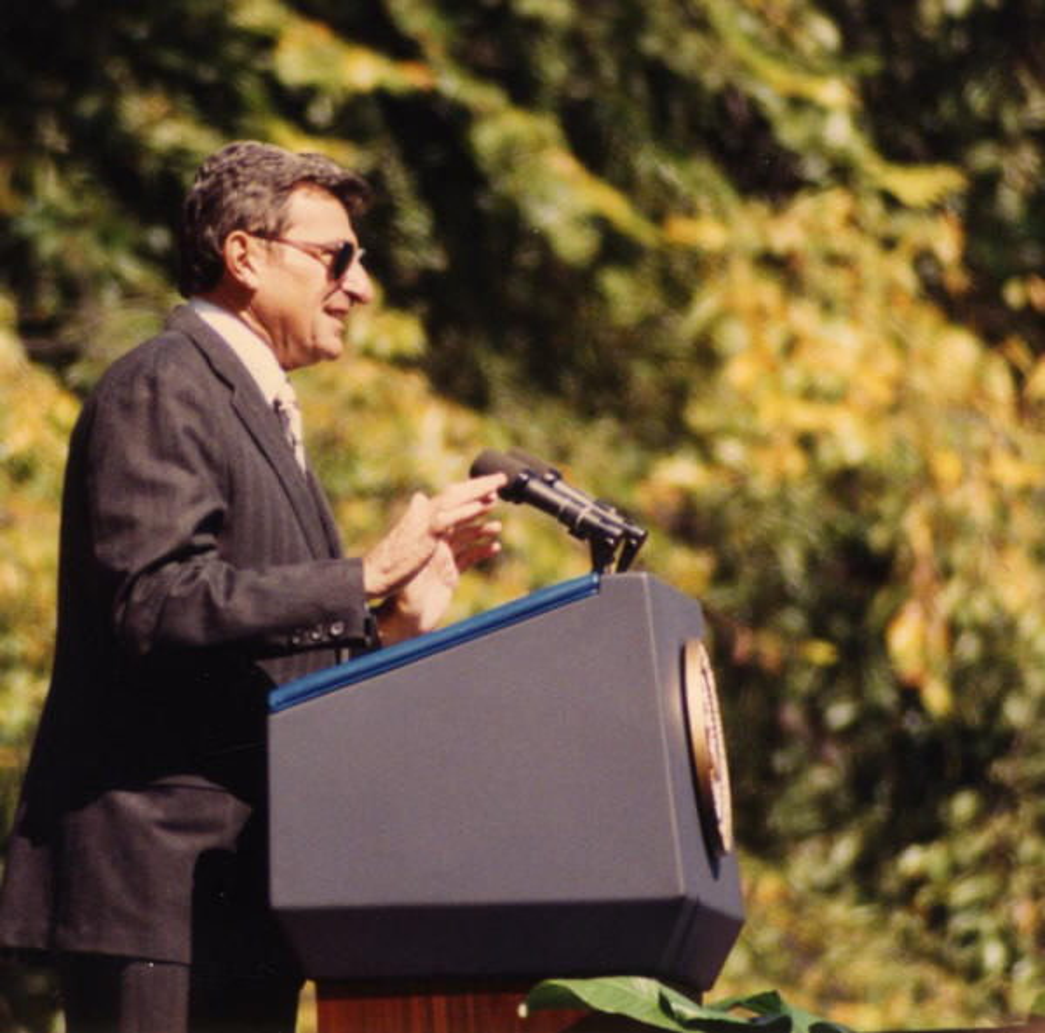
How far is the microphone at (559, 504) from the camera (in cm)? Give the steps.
Edge pixels: (483, 451), (633, 561)
Actual span across the line of sight ≈ 17.3 cm
Apparent span = sqrt((633 - 483)^2 + (561 - 451)^2) = 186 px
Focal length ≈ 12660 px
Depth = focal length * actual span / apparent span = 12660 * 17.3 / 186 = 1177.5 cm
